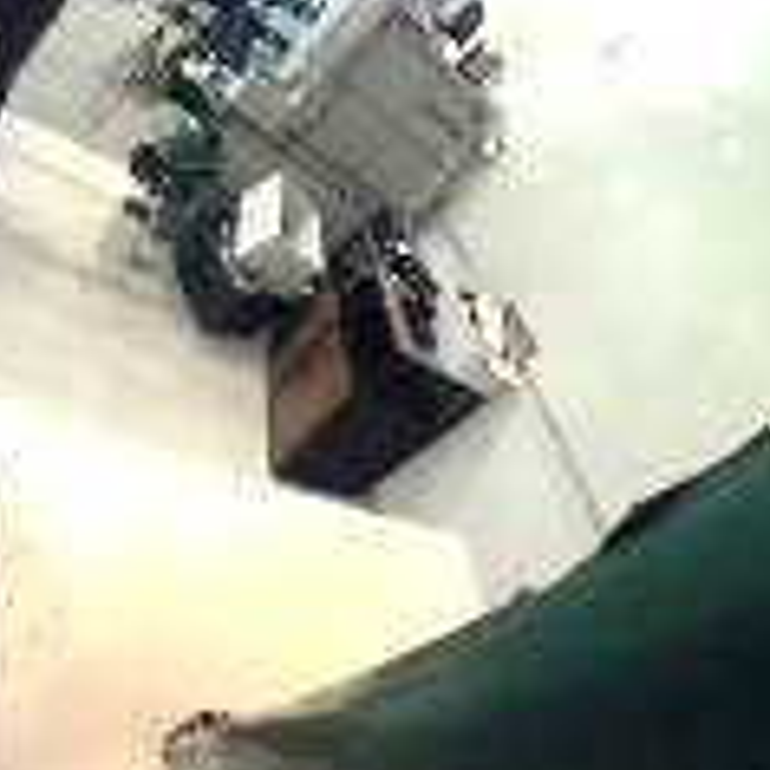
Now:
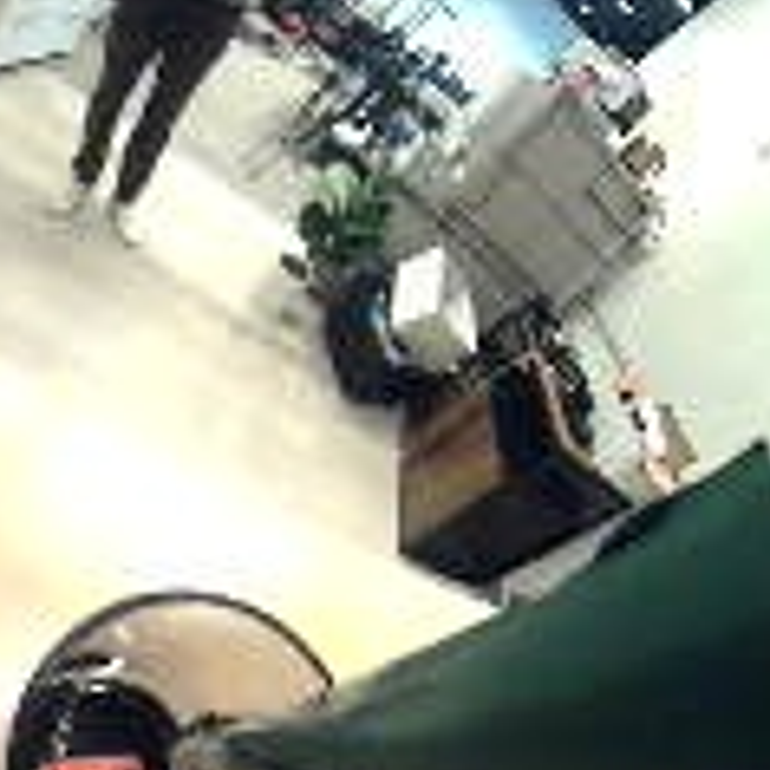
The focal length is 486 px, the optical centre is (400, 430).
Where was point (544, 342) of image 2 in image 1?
[387, 254]
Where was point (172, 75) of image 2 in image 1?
[9, 41]
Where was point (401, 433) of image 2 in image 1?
[265, 364]
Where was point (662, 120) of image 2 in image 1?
[504, 29]
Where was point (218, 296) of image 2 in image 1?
[63, 250]
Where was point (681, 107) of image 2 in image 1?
[525, 15]
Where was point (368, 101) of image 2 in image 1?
[215, 32]
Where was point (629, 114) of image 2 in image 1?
[464, 26]
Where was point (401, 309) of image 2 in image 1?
[245, 238]
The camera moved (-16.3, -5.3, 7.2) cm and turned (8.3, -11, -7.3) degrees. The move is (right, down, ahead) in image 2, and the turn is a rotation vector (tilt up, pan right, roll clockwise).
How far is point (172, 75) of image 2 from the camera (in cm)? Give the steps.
In image 1: (9, 41)
Lens distortion: too large to triangulate
Depth ≈ 119.4 cm
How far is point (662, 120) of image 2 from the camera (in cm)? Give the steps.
In image 1: (504, 29)
Lens distortion: too large to triangulate
Depth ≈ 224.8 cm
